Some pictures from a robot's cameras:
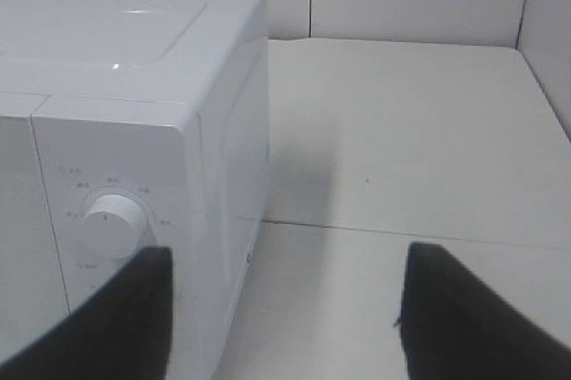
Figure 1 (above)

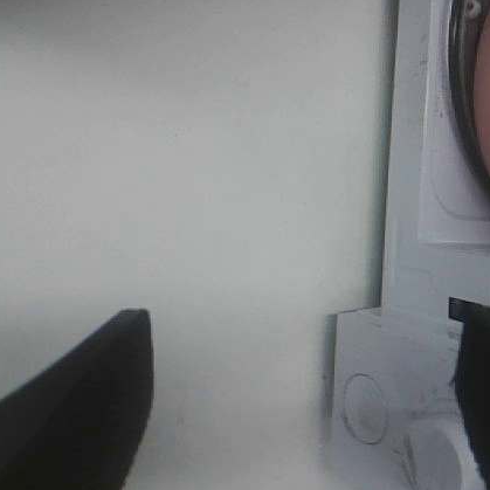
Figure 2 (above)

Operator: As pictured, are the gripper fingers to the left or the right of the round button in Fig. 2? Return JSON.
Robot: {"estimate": "left"}
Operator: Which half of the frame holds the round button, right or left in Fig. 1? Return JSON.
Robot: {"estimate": "left"}
